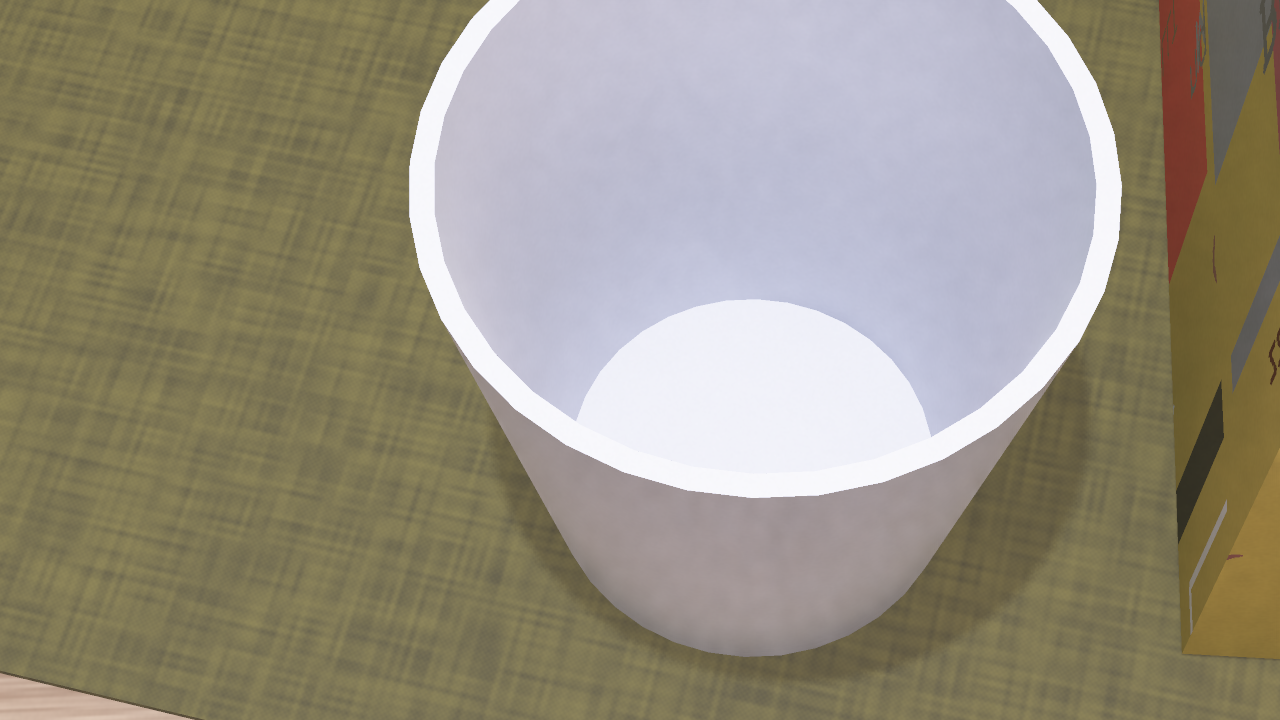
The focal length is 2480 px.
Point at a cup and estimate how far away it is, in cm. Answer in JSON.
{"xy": [762, 281], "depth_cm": 37.7}
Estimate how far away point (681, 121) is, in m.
0.346
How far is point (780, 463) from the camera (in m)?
0.368
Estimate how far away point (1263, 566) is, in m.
0.327
